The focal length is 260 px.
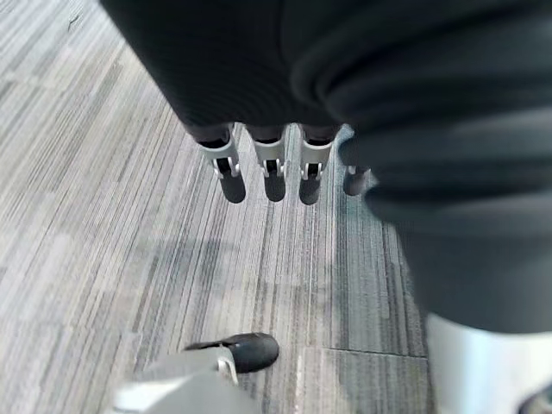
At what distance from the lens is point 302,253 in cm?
58.7

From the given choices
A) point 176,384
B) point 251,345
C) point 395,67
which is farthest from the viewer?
point 251,345

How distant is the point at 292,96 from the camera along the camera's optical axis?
7.6cm

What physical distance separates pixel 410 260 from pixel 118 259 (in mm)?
591

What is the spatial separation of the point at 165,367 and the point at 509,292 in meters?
0.242

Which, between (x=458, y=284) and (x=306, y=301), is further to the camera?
(x=306, y=301)

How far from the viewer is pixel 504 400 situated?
7.2cm

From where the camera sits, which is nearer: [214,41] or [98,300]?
[214,41]

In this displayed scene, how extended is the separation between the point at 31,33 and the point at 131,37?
1085mm

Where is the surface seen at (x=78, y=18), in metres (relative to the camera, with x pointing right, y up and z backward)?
(-0.622, 0.599, -0.783)

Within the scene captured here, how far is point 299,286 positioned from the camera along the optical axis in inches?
21.88

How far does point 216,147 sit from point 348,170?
0.080 metres

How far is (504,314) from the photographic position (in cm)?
6.5

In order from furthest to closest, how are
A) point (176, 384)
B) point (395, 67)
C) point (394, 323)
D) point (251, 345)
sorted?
point (394, 323) → point (251, 345) → point (176, 384) → point (395, 67)

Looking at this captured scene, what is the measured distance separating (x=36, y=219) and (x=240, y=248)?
419mm

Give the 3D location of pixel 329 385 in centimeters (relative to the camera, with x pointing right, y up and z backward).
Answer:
(8.6, -31.6, -48.8)

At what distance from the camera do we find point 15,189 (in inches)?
21.67

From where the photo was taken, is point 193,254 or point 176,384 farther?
point 193,254

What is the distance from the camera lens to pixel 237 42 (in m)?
0.061

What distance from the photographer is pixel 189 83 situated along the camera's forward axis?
7.3 centimetres

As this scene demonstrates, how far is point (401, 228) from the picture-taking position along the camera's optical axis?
2.75 inches

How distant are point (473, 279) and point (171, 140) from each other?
2.331ft

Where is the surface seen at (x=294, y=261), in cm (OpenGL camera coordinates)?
(2.4, -10.2, -57.7)
